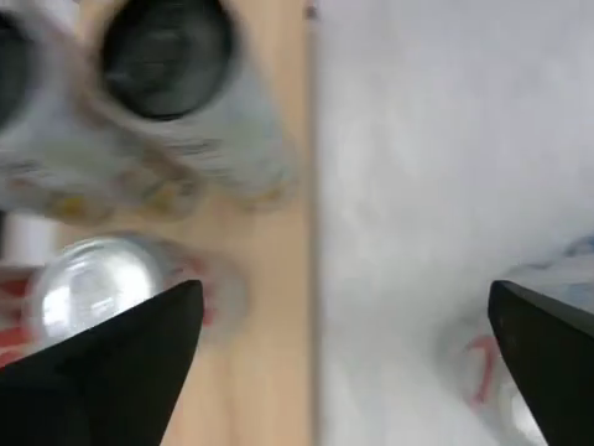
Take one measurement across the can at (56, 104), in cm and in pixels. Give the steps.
Physical size ≈ 6.5 cm
Edge pixels: (37, 185), (71, 43)
Size in pixels = √((71 − 37)² + (185 − 43)²) = 146 px
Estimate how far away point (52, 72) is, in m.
0.149
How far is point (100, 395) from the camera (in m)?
0.063
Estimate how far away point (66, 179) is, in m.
0.185
